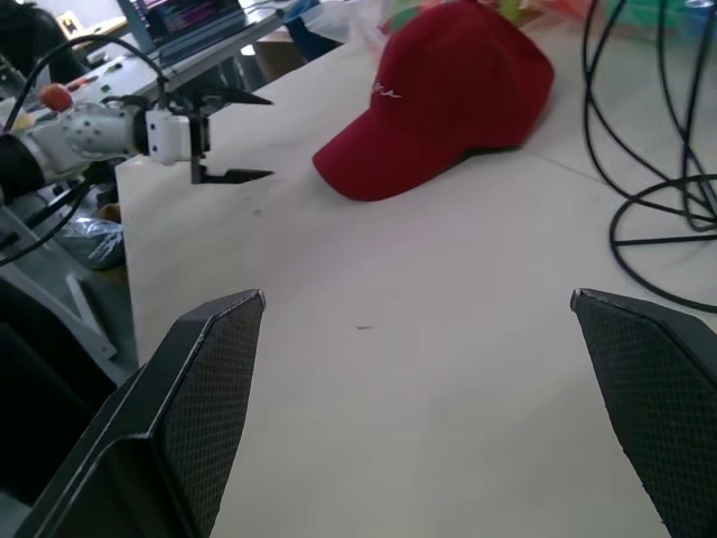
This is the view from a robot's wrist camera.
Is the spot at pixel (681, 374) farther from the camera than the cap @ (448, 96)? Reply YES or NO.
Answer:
NO.
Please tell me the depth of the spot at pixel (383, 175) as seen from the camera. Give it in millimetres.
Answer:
Looks like 456 millimetres.
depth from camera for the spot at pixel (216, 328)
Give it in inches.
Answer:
Maybe 3.0 inches.
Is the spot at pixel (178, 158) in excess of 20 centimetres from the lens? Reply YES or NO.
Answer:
YES.
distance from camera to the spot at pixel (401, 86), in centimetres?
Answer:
Around 45.2 centimetres.
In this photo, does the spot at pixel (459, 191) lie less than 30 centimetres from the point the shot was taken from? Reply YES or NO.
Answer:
NO.
